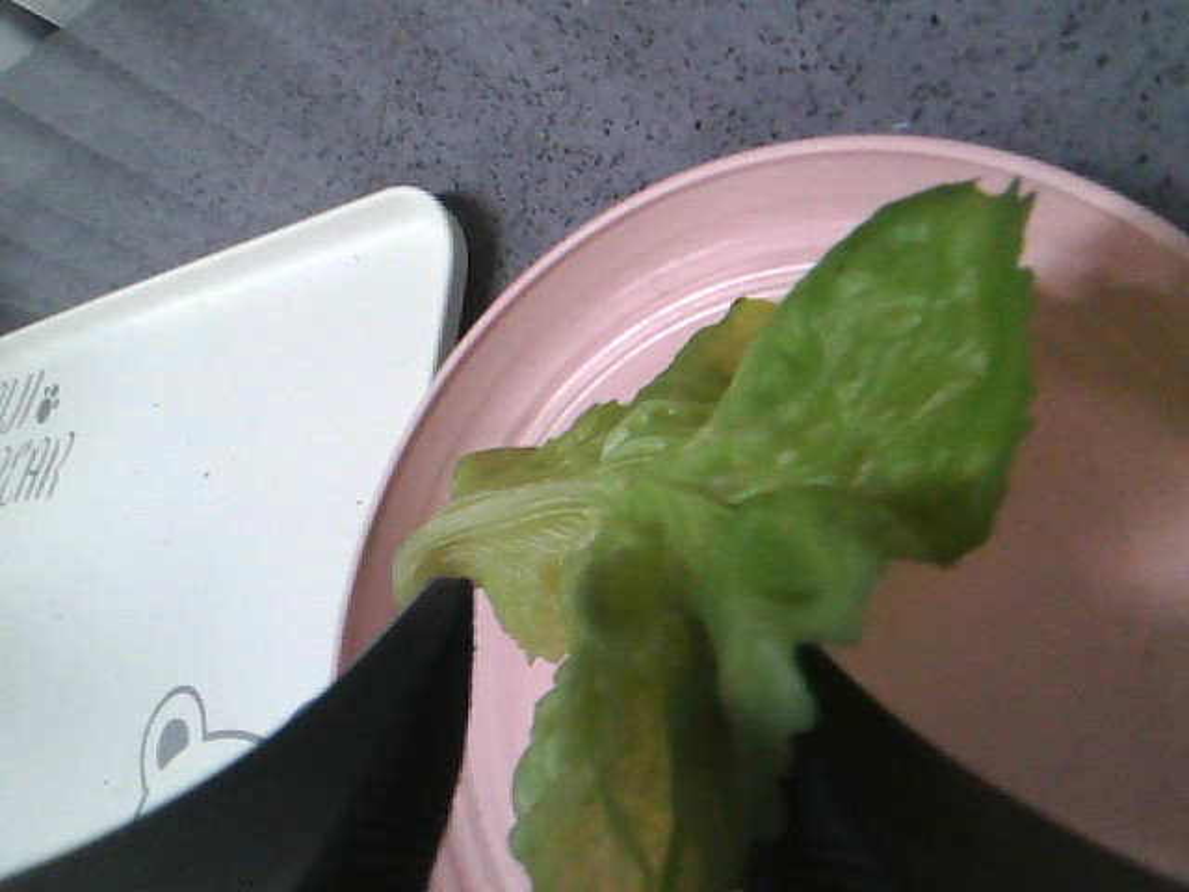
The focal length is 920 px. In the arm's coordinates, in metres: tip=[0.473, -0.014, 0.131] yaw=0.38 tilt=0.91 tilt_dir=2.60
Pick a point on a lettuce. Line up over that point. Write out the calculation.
Lettuce: at (712, 524)
Where the gripper would land: (594, 647)
Error right in the picture ≈ 0.021 m
Error up in the picture ≈ 0.013 m
Picture right, in the arm's axes = (cos(yaw), sin(yaw)) = (cos(0.38), sin(0.38)) = (0.929, 0.371)
Picture up, in the arm's axes = (-sin(yaw), cos(yaw)) = (-0.371, 0.929)
Move = error right * picture right + error up * picture up = 0.021 * (0.929, 0.371) + 0.013 * (-0.371, 0.929) = (0.015, 0.020) m
Target = tip + move = (0.473, -0.014) + (0.015, 0.020) = (0.488, 0.006) m
Distance to move = sqrt(0.015^2 + 0.020^2) = 0.025 m
Already lined up (within 0.02 m)? 0.025 >= 0.02, so no
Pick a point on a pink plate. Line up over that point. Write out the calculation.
Pink plate: at (1033, 658)
Where the gripper would land: (594, 647)
Error right in the picture ≈ 0.038 m
Error up in the picture ≈ 0.002 m
Picture right, in the arm's axes = (cos(yaw), sin(yaw)) = (cos(0.38), sin(0.38)) = (0.929, 0.371)
Picture up, in the arm's axes = (-sin(yaw), cos(yaw)) = (-0.371, 0.929)
Move = error right * picture right + error up * picture up = 0.038 * (0.929, 0.371) + 0.002 * (-0.371, 0.929) = (0.035, 0.016) m
Target = tip + move = (0.473, -0.014) + (0.035, 0.016) = (0.508, 0.002) m
Distance to move = sqrt(0.035^2 + 0.016^2) = 0.038 m
Already lined up (within 0.02 m)? 0.038 >= 0.02, so no
